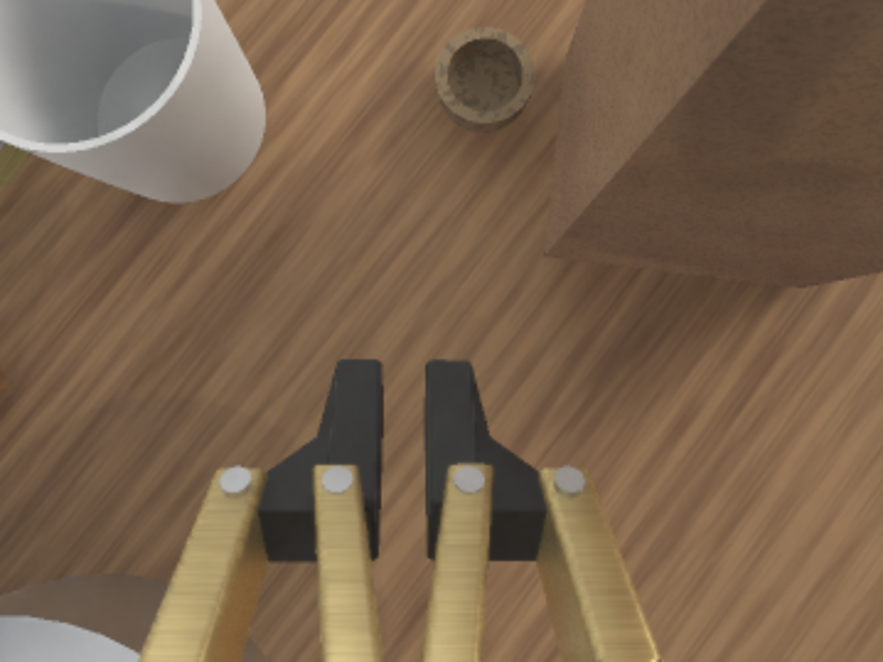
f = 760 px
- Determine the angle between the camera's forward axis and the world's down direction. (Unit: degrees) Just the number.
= 2
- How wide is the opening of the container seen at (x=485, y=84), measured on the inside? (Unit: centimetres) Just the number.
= 2.5
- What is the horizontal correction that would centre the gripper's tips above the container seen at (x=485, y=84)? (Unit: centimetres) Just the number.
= 10.3
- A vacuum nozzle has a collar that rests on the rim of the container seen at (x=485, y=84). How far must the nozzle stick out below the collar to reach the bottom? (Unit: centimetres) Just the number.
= 1.3
